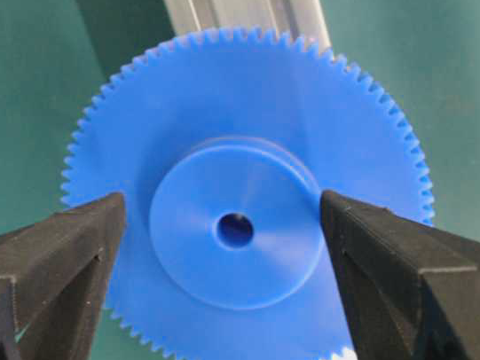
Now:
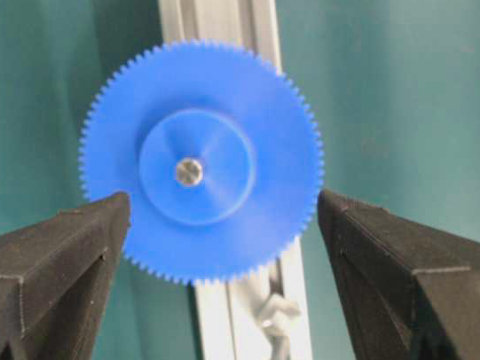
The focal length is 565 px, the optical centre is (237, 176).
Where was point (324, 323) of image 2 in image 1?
hidden
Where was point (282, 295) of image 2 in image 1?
hidden
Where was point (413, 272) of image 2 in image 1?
on the gripper
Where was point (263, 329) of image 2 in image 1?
hidden
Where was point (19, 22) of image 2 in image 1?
out of view
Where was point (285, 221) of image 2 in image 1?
hidden
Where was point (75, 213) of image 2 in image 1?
on the gripper
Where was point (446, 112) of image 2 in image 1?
out of view
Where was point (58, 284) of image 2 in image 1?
on the gripper
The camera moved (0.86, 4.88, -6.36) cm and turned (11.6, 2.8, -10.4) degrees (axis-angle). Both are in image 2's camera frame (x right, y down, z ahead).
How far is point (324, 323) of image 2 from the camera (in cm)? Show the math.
In image 1: hidden, so can't triangulate
Estimated depth ≈ 31.3 cm
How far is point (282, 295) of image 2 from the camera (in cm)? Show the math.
In image 1: hidden, so can't triangulate
Estimated depth ≈ 29.3 cm
